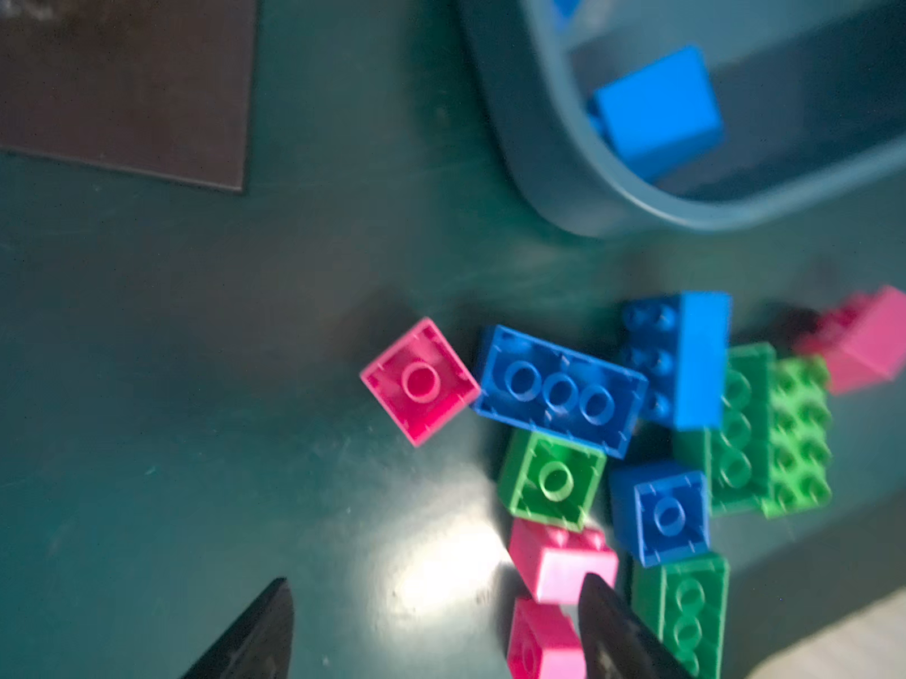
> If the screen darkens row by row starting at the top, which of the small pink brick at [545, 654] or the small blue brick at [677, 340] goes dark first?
the small blue brick
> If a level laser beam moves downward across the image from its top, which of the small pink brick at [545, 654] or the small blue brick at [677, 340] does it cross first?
the small blue brick
